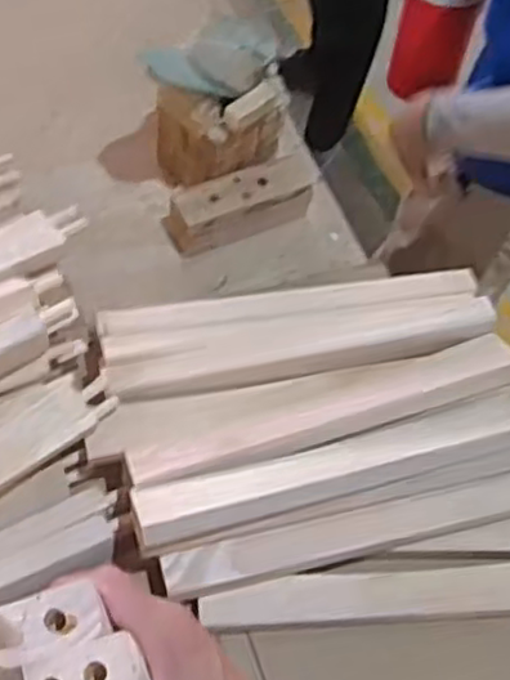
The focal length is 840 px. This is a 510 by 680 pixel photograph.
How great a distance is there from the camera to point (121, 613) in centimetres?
39.5

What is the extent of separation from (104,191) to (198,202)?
11.4 centimetres

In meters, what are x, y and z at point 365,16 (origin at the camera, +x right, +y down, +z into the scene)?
(0.204, -0.618, 1.717)

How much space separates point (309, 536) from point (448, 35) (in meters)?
0.760

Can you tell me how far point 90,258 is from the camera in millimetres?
917

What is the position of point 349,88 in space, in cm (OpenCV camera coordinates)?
(19.2, -52.6, 186.8)

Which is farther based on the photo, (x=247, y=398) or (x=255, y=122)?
(x=255, y=122)

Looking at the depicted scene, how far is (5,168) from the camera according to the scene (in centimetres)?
94.0

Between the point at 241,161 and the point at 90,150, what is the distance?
0.236 m

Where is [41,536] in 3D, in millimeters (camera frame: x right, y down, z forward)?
(-190, 175, 720)

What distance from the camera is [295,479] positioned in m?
0.728

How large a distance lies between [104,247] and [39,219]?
0.141 metres

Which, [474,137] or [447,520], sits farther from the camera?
[474,137]

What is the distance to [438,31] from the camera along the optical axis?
3.937 feet

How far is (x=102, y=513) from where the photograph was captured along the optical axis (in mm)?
739

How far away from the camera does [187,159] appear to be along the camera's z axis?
991mm

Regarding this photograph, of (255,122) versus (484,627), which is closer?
(484,627)

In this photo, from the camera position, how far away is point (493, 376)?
0.808 meters

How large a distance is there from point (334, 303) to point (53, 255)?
0.307 metres

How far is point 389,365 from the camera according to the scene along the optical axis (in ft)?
2.652

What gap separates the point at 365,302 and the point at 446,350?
0.088m
